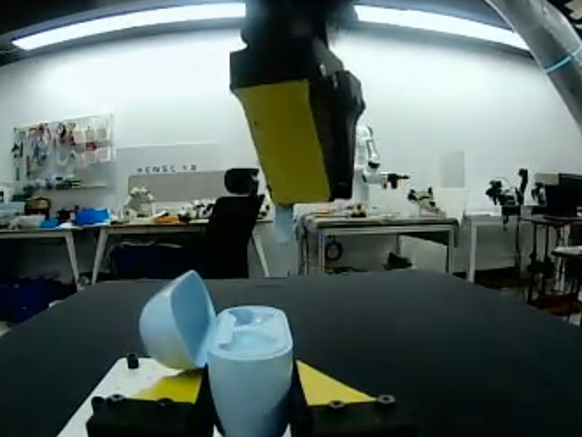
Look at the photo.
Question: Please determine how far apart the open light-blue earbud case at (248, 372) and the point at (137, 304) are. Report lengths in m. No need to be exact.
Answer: It comes to 0.5 meters.

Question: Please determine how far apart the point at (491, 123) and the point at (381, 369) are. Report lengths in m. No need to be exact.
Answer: It comes to 3.7 meters.

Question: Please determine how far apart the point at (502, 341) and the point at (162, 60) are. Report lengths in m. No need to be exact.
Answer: It comes to 3.4 meters.

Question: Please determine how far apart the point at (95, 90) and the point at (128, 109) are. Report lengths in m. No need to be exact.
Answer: It comes to 0.4 meters.

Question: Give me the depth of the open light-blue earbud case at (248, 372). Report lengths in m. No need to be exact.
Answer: About 0.1 meters.

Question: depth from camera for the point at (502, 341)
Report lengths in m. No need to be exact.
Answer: Close to 0.3 meters.

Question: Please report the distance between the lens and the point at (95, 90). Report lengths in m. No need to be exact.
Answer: Its depth is about 2.9 meters.

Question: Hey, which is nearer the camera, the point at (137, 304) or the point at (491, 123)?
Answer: The point at (137, 304) sits closer.

